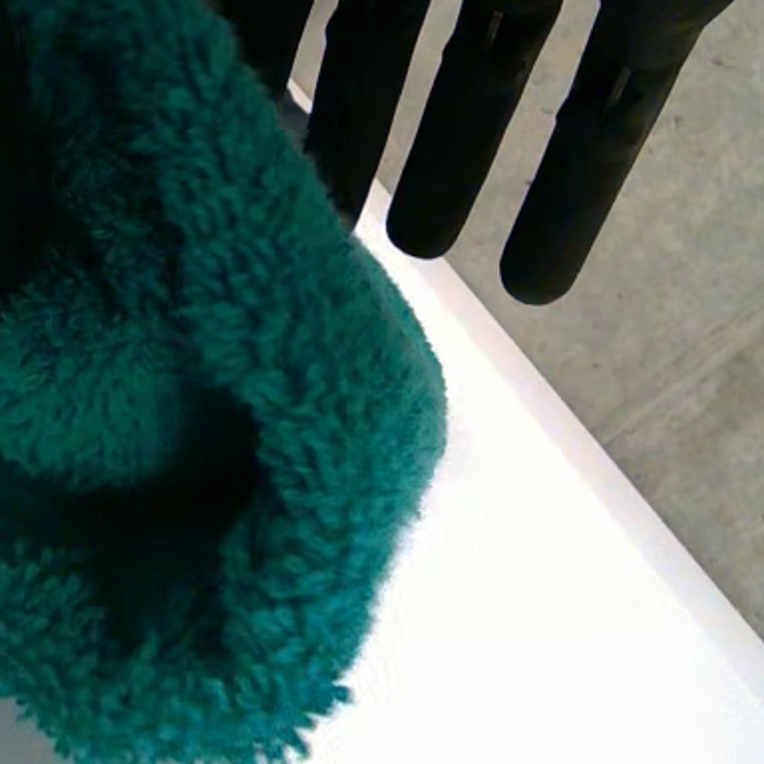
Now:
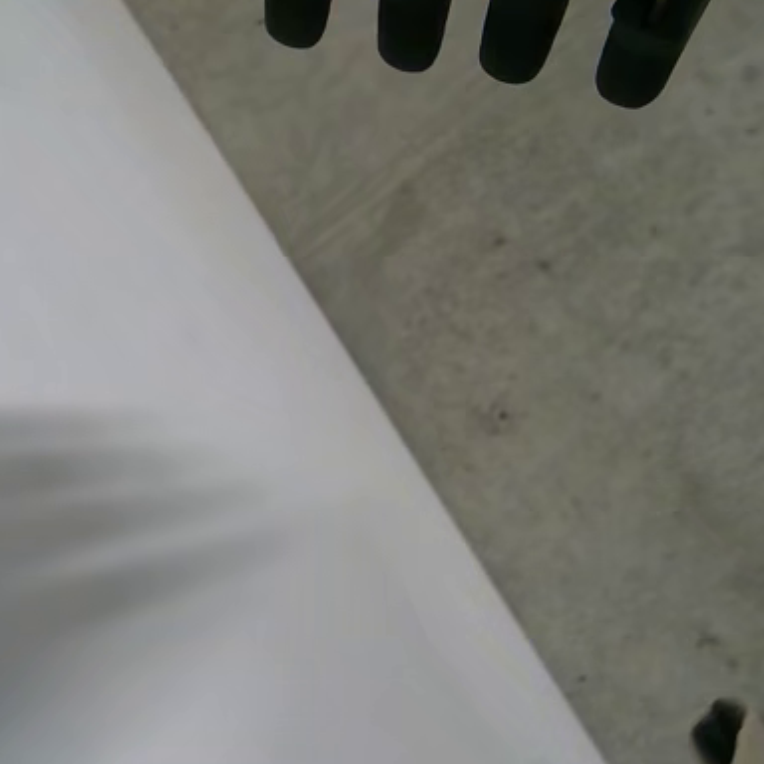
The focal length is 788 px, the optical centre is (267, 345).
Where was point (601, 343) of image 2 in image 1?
out of view
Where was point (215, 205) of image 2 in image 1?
[533, 394]
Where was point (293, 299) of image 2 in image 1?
[627, 494]
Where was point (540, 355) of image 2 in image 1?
out of view
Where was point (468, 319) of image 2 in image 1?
out of view
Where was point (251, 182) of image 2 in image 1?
[539, 354]
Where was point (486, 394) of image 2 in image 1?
out of view
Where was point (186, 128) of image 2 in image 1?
[470, 303]
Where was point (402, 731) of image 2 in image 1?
out of view
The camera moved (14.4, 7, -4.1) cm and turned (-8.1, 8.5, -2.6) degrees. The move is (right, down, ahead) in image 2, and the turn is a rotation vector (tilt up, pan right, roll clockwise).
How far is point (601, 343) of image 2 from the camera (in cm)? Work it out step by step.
Match in image 1: out of view, so can't triangulate
Estimated depth ≈ 57.0 cm
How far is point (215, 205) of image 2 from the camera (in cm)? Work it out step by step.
Match in image 1: (533, 394)
Lens distortion: small
Without the rotation = (533, 394) rotated by (8.1, -8.5, 2.6) degrees = (408, 291)
Shift in x = 408 - 215 = 193 px
Pixels from centre = 408 - 267 = 141 px
Depth = (focal length · move right - pixels from centre · move ahead) / shift = (788 · 14.4 - 141 · (-4.1)) / 193 = (11347.2 - (-578.1)) / 193 = 11925.3 / 193 = 61.8 cm
